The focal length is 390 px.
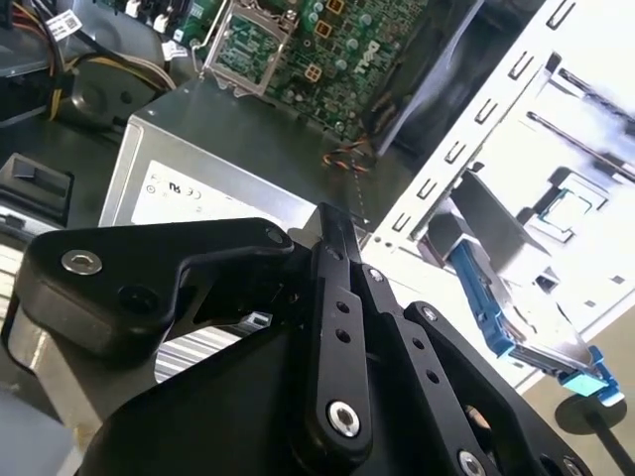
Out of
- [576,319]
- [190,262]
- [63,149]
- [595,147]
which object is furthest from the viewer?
[576,319]

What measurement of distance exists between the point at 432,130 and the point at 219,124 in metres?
0.128

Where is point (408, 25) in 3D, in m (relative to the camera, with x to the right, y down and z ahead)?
(0.070, -0.163, 0.300)

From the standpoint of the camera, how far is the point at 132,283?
72 mm

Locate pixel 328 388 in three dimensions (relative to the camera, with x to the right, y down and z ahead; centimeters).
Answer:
(0.2, 2.6, 6.6)

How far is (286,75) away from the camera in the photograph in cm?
31.9

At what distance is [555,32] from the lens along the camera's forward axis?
0.526ft

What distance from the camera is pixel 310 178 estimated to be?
0.809 feet

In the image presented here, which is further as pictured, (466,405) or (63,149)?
(63,149)

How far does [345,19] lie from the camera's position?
0.298m

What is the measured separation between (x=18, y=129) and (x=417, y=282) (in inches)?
15.45

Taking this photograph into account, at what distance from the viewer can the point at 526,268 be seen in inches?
10.06

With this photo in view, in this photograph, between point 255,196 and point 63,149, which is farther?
point 63,149

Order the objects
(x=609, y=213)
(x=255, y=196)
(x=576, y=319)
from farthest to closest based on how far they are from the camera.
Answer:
(x=576, y=319)
(x=609, y=213)
(x=255, y=196)

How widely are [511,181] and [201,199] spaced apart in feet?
0.956

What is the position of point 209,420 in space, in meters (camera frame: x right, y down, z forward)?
(-0.016, 0.028, 0.060)

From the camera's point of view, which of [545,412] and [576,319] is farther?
[545,412]

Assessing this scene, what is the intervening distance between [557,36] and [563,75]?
0.570 ft

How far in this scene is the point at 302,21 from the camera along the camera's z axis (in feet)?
0.979

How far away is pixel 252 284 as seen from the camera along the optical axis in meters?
0.105

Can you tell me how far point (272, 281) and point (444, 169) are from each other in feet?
0.397

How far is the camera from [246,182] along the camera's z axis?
214mm

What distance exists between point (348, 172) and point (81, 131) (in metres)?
0.242
